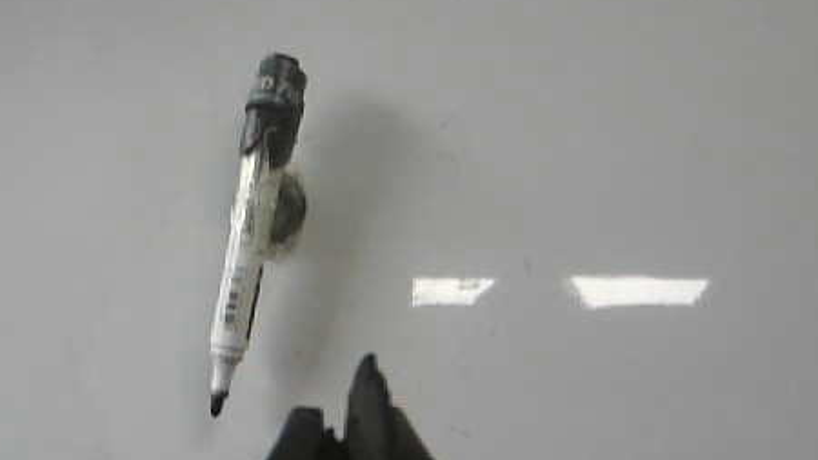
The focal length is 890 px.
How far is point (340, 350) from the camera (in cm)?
35.6
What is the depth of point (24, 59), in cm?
37.3
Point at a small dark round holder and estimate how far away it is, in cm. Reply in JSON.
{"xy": [288, 215], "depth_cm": 35.0}
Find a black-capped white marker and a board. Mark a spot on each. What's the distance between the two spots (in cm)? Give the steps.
Black-capped white marker: at (246, 253), depth ≈ 33.6 cm
Board: at (677, 90), depth ≈ 36.5 cm
Gap in the image plane ≈ 18.5 cm
Depth gap = 36.5 - 33.6 = 2.9 cm
Distance = sqrt(gap in the image plane^2 + depth gap^2) = sqrt(18.5^2 + 2.9^2) = 18.7 cm
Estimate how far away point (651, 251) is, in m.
0.357
